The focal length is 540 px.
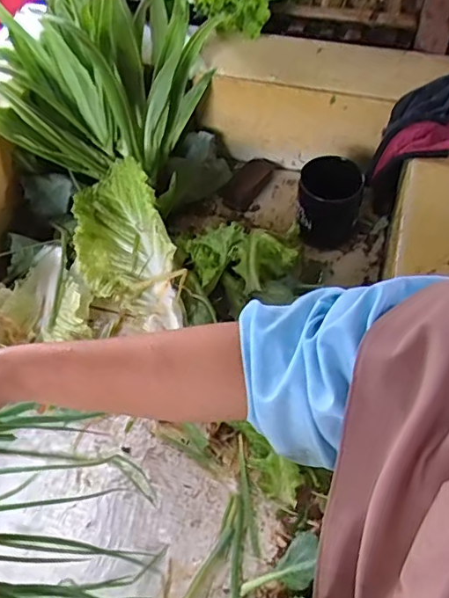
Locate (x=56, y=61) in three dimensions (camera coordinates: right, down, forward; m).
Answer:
(-0.210, -0.297, 0.684)

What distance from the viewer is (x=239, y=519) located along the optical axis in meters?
0.526

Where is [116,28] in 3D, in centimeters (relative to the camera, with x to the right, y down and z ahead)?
(-13.3, -33.4, 67.4)

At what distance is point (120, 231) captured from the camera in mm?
702

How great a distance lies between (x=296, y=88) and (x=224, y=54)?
109 millimetres

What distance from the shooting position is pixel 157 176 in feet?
2.473

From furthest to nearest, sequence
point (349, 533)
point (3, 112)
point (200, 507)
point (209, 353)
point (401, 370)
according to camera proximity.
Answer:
point (3, 112) → point (200, 507) → point (209, 353) → point (349, 533) → point (401, 370)

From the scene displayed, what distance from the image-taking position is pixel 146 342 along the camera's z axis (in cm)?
39.8

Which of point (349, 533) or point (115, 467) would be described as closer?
point (349, 533)

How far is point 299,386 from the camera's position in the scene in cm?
35.7

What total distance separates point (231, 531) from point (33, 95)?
568 mm

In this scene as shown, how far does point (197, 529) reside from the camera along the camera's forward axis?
1.722ft

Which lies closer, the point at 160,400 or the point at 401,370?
the point at 401,370

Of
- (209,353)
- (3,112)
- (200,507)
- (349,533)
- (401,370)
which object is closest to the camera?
(401,370)

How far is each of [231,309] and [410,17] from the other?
43.3cm

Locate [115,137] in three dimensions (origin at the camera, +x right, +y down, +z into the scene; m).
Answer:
(-0.144, -0.214, 0.719)

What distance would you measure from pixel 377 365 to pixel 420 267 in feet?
0.826

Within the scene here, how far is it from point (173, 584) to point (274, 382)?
10.22 inches

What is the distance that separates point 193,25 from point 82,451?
23.19 inches

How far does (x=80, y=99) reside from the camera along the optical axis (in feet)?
2.299

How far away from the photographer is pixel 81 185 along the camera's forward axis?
71.9 centimetres

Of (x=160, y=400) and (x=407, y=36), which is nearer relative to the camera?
(x=160, y=400)

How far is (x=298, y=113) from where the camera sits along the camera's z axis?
71.6cm
